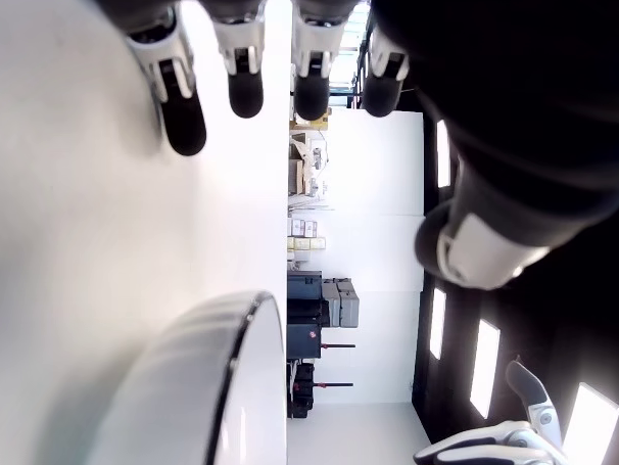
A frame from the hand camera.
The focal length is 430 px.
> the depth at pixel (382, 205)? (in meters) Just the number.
3.697
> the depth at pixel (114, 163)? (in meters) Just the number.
0.104
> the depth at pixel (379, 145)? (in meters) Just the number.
3.589
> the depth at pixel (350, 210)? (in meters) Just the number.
3.718
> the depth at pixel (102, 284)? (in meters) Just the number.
0.101
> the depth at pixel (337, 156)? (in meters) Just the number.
3.628
